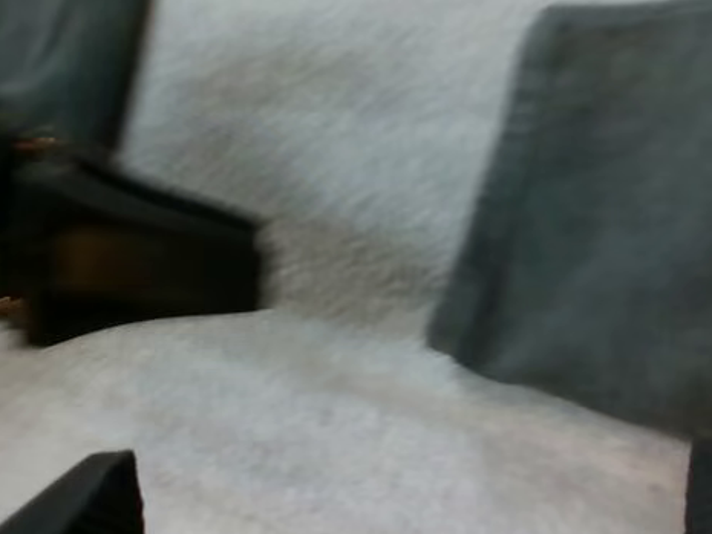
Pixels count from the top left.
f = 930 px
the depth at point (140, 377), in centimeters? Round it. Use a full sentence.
The image puts point (140, 377) at a depth of 48 centimeters.
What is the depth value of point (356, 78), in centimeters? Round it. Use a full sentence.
From the viewpoint of this photo, point (356, 78) is 45 centimeters away.
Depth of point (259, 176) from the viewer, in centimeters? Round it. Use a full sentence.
The distance between the lens and point (259, 176) is 47 centimeters.
